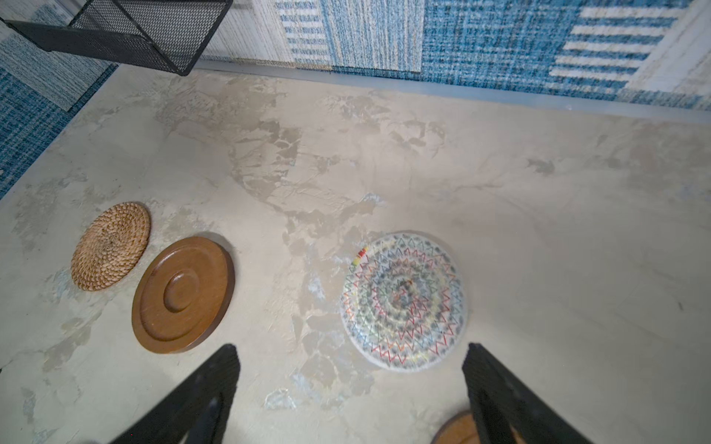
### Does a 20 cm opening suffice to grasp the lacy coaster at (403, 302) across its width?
yes

